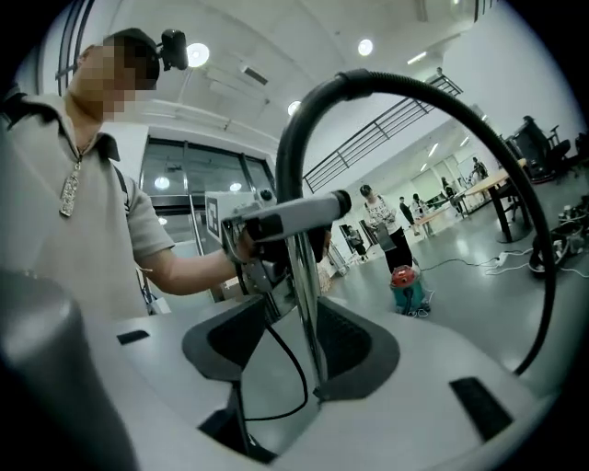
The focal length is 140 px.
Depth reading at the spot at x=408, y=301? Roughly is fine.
about 1.0 m
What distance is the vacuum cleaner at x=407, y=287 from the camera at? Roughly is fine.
about 1.0 m
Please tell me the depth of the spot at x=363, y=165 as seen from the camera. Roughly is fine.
about 3.7 m
